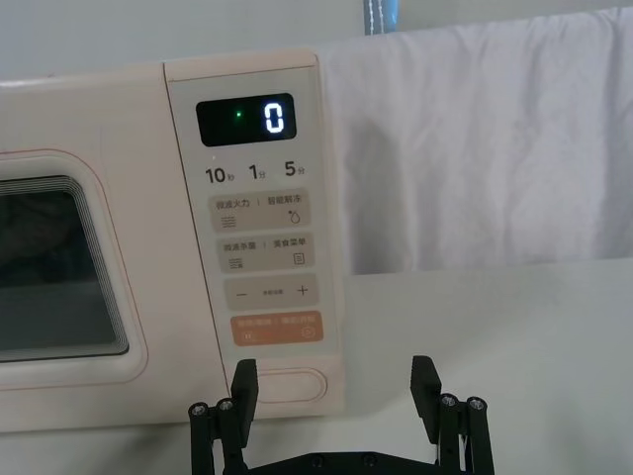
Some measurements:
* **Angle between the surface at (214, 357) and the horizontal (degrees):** 89°
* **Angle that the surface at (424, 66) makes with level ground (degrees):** 89°
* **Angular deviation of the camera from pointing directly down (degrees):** 70°
